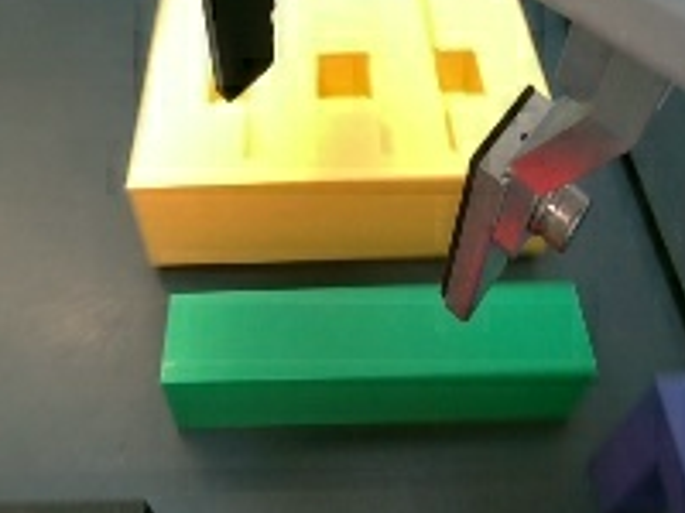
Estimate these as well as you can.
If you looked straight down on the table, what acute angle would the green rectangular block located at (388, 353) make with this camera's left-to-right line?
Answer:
3 degrees
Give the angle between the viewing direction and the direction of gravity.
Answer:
38 degrees
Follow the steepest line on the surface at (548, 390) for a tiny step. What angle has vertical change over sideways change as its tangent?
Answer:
88 degrees
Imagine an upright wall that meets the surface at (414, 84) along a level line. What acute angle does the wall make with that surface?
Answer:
90 degrees
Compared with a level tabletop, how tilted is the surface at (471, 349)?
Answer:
2 degrees
